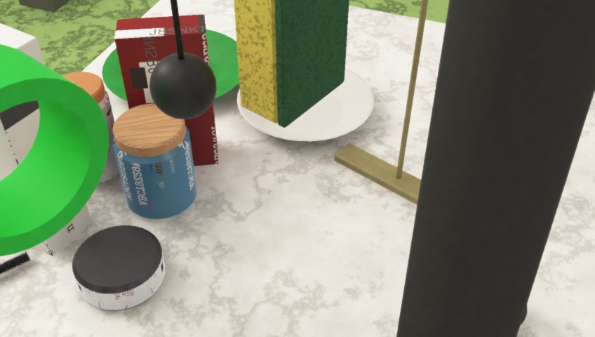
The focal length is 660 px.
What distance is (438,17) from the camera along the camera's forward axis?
228.9 centimetres

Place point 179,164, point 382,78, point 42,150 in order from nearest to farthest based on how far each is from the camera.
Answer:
point 42,150 → point 179,164 → point 382,78

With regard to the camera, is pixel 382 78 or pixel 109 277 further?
pixel 382 78

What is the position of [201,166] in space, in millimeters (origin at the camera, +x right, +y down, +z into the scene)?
(-114, -2, 782)

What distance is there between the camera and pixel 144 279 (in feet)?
2.027

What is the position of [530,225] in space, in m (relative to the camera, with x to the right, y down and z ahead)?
(0.104, 0.025, 0.294)

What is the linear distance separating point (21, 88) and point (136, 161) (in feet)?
1.161

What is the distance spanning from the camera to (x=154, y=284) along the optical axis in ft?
2.075

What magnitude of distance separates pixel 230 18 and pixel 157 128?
420 mm

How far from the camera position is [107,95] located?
0.715 metres

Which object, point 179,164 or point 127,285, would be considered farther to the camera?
point 179,164

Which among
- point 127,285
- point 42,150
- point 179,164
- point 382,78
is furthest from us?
point 382,78

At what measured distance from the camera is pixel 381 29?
1.016 metres

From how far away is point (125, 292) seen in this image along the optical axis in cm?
61.0

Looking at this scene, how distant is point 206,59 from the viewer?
0.686m

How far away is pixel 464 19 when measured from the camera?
0.842ft

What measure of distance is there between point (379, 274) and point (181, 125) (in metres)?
0.251

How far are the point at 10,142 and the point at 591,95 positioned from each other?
480 mm

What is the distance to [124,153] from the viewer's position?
0.663 m

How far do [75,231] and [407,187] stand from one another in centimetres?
36.3

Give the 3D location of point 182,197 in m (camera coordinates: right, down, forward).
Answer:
(-0.123, 0.031, 0.706)

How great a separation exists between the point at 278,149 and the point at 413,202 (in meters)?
0.179
